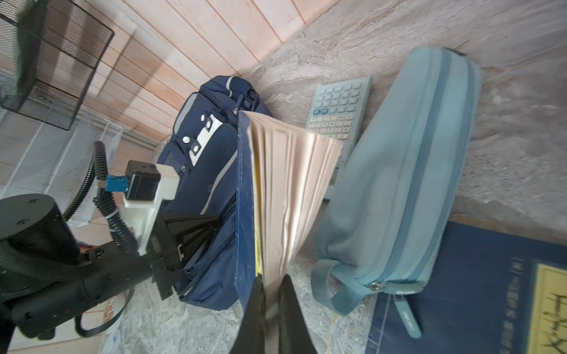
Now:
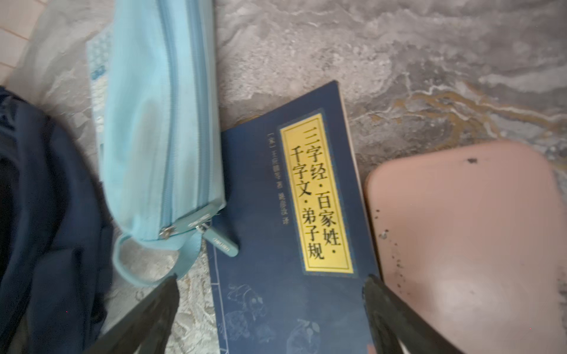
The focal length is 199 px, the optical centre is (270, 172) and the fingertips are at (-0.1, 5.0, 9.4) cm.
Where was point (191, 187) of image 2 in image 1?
[411, 262]
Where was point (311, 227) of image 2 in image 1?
out of view
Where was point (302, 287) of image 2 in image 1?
out of view
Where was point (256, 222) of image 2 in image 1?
[450, 325]
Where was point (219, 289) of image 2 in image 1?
[377, 350]
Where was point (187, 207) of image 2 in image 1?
[399, 276]
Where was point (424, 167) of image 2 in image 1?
out of view
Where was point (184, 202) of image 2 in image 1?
[399, 271]
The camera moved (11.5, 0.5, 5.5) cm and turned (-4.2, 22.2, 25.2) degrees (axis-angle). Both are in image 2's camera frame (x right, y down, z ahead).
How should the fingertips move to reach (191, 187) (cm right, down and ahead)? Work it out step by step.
Match in image 1: (411, 262)
Lens distortion: small
Without the rotation = (411, 262) rotated by (4.2, -22.2, -25.2) degrees = (333, 191)
Disparity in x = 333 - 191 = 142 px
Pixels from centre = 333 - 270 = 63 px
Depth = (focal length * move right - pixels from centre * move ahead) / disparity = (199 * 11.5 - 63 * 5.5) / 142 = (2288.5 - 346.5) / 142 = 1942 / 142 = 13.7 cm
Right of the camera = (x - centre x) * depth / focal length = (191 - 270) * 13.7 / 199 = -5.4 cm
Down from the camera = (y - centre y) * depth / focal length = (187 - 172) * 13.7 / 199 = 1.0 cm
From the fingertips = (right, down, depth) - fingertips = (-5.4, 1.0, 13.7) - (-0.1, 5.0, 9.4) = (-5.3, -4.0, 4.3) cm
Would closing now pinch that exact spot? no
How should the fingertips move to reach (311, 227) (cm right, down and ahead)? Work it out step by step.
Match in image 1: out of view, so can't triangulate
Depth by eye ~ 13.3 cm
Right of the camera ~ 2.8 cm
Down from the camera ~ 3.4 cm
From the fingertips = (right, down, depth) - fingertips = (2.8, 3.4, 13.3) - (-0.1, 5.0, 9.4) = (2.9, -1.6, 3.9) cm
Would closing now pinch that exact spot? no
